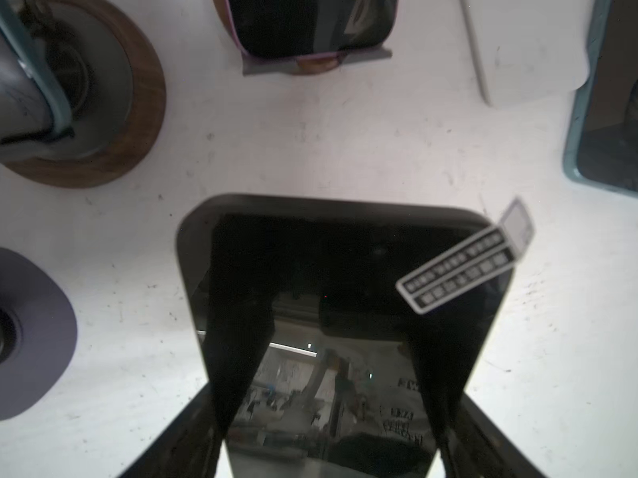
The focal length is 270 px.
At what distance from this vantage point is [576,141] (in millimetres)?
157

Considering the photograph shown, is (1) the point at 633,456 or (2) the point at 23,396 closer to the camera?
(2) the point at 23,396

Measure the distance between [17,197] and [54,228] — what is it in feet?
0.075

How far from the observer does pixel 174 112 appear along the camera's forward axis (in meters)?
0.148

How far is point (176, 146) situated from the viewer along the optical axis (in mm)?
149

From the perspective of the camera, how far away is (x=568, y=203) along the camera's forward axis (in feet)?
0.540

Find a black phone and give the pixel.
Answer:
(341, 265)

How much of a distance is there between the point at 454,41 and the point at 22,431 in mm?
317

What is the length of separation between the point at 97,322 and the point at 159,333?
33 millimetres

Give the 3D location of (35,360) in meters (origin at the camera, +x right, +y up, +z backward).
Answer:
(-0.150, -0.060, -0.149)

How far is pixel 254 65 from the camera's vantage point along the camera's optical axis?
4.61 inches

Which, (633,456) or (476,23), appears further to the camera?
(633,456)

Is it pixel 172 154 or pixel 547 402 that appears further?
pixel 547 402

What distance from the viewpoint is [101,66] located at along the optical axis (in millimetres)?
133

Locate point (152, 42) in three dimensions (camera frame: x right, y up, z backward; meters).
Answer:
(-0.089, 0.099, -0.145)

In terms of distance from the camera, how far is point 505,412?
16.9 cm

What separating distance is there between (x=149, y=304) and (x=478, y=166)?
0.205m

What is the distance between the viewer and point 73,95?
0.131m
